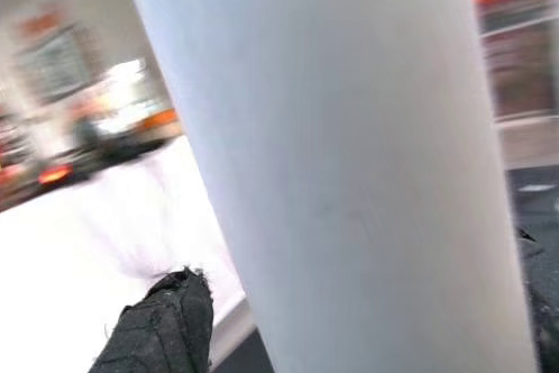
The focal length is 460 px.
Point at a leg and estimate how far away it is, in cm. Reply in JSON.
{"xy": [356, 237], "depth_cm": 5.5}
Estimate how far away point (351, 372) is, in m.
0.062
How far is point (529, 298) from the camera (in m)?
0.070
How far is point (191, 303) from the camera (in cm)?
9.0
